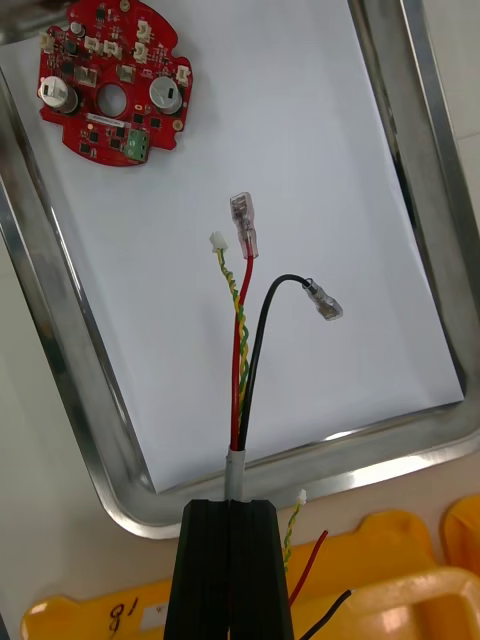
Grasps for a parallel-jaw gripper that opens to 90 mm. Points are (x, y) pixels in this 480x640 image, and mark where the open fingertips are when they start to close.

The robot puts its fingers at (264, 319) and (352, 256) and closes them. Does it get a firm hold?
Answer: No

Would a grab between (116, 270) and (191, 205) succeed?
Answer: No

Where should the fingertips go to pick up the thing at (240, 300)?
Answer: [[194, 382], [278, 318]]

